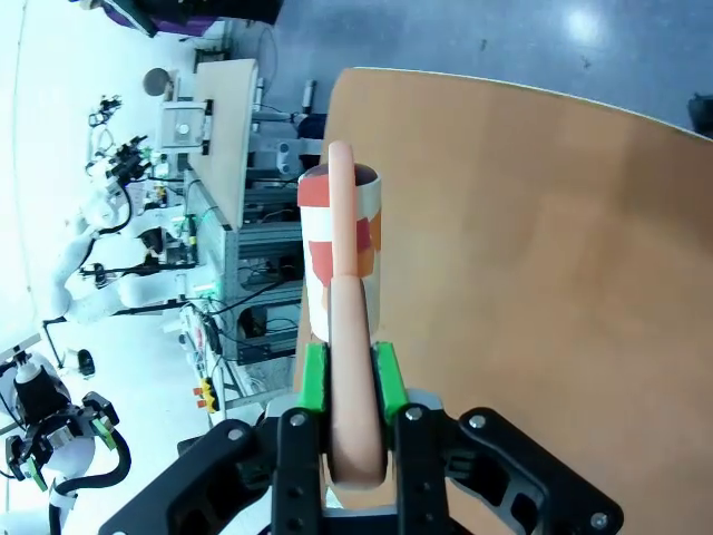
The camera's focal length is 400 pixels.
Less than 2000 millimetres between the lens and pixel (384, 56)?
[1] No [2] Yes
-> [2]
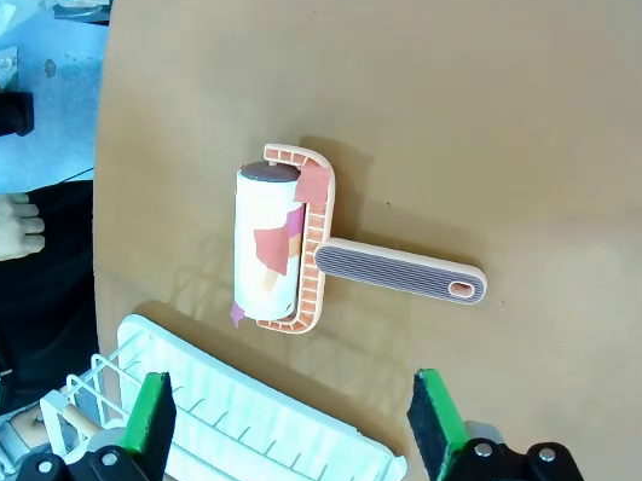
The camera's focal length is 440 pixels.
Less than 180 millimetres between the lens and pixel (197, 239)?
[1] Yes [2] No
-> [2]
